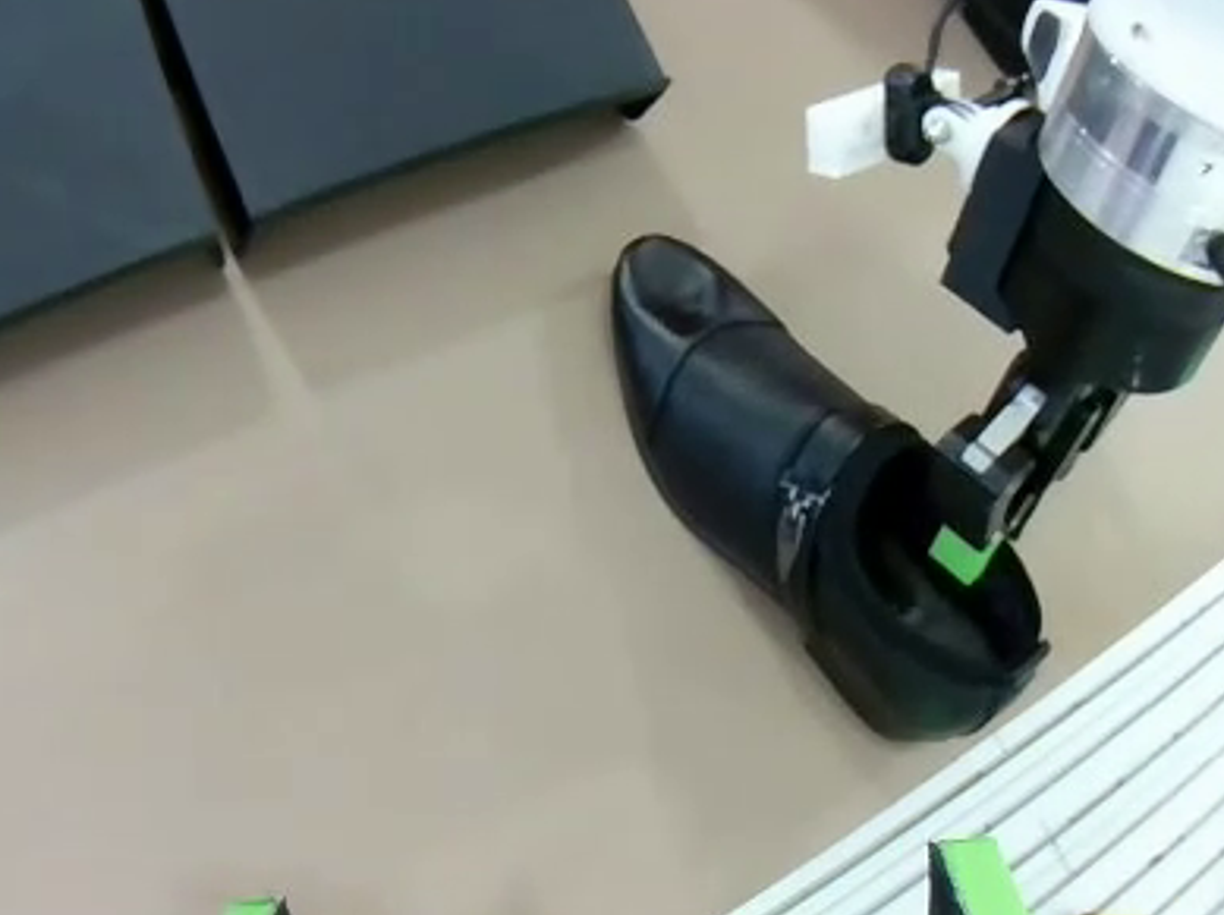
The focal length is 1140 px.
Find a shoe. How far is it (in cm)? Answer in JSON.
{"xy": [800, 479], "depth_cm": 45.9}
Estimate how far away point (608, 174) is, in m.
0.572
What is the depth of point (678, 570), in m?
0.523
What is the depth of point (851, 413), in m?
0.468
